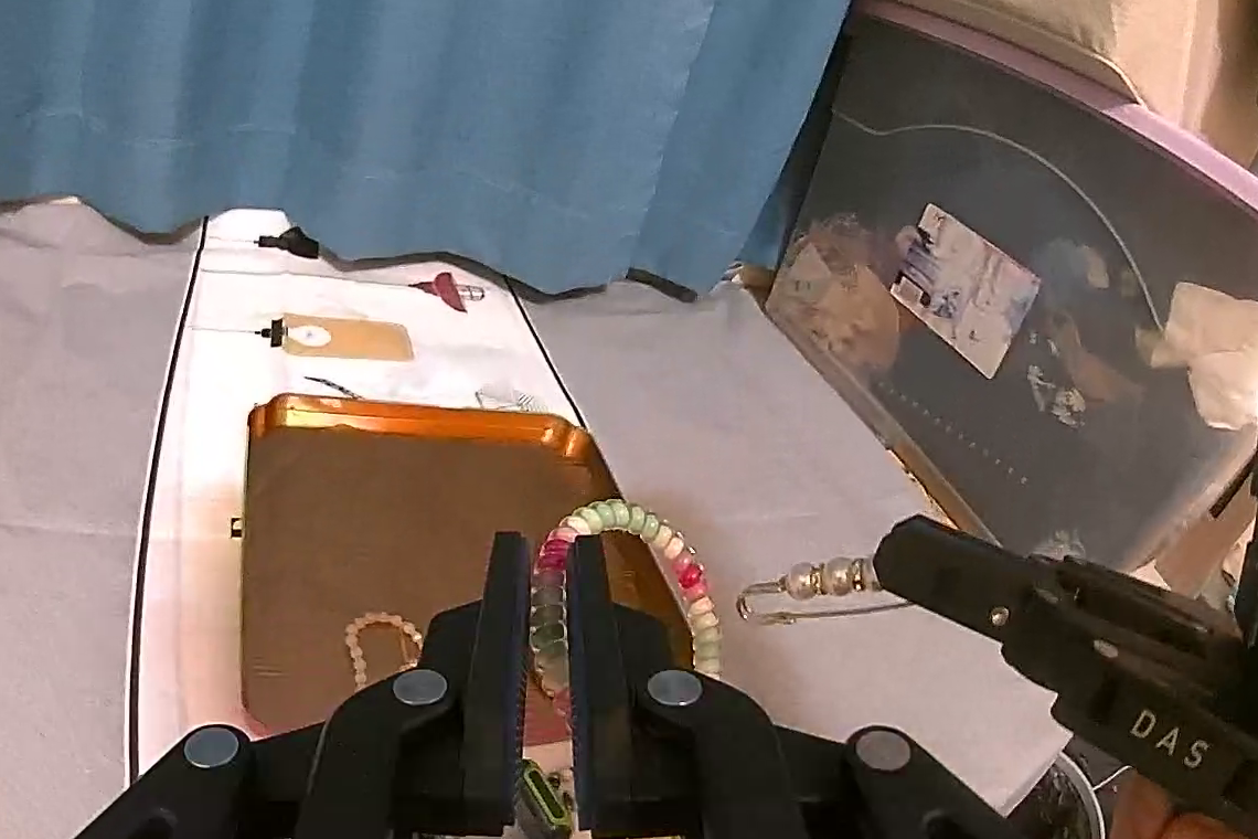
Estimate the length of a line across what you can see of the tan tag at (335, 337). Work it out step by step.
Physical size ≈ 12.2 cm
Opposite edges: (269, 333), (410, 343)
Apparent size = √((410 − 269)² + (343 − 333)²) = 141 px
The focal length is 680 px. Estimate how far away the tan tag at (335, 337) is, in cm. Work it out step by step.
Distance from the camera = focal length × physical size / apparent size = 680 × 12.2 / 141 = 58.8 cm
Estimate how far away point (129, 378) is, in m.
0.432
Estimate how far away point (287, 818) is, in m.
0.065
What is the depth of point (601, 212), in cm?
64.7
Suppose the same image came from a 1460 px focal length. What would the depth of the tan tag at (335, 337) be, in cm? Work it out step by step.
Distance from the camera = focal length × physical size / apparent size = 1460 × 12.2 / 141 = 126.3 cm
